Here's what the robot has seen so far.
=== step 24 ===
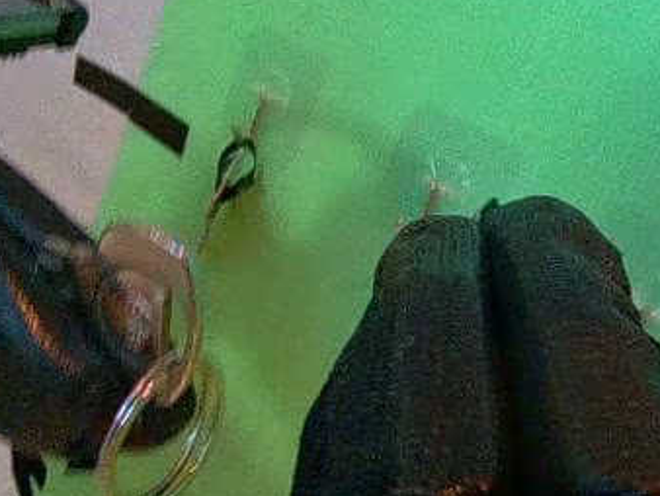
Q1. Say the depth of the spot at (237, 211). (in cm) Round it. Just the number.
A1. 34

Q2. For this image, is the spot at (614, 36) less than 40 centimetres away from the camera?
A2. Yes.

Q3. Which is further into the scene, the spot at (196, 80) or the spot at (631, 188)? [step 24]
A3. spot at (196, 80)

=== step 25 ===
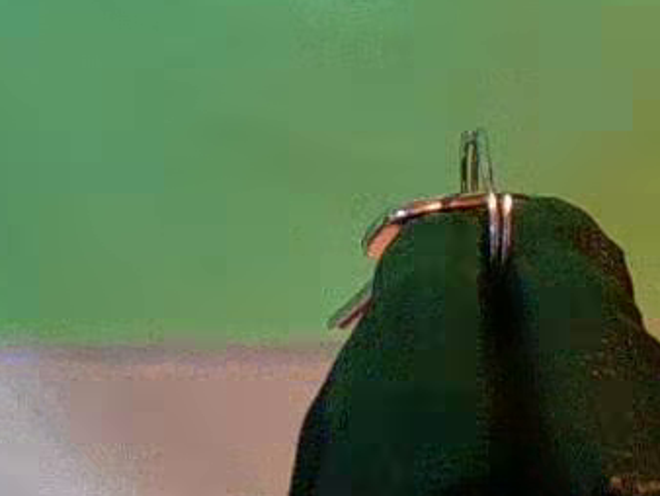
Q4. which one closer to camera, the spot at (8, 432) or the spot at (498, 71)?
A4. spot at (498, 71)

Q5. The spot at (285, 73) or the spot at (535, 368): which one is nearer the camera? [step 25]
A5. spot at (535, 368)

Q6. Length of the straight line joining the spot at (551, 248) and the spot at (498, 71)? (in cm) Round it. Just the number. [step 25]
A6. 17

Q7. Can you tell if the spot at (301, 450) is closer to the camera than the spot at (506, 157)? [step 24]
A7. Yes.

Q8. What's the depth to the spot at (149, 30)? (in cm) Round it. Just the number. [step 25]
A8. 24

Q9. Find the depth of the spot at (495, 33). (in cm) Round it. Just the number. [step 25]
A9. 23

